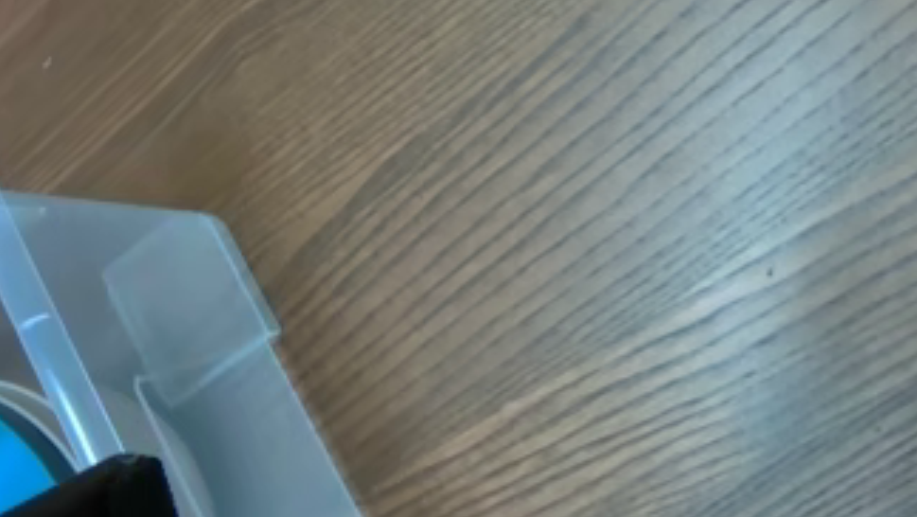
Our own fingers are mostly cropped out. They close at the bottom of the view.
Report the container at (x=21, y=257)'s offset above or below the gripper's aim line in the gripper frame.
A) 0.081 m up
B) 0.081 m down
B)
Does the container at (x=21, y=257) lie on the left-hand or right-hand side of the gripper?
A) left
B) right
A)
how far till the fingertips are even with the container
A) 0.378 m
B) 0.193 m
B)
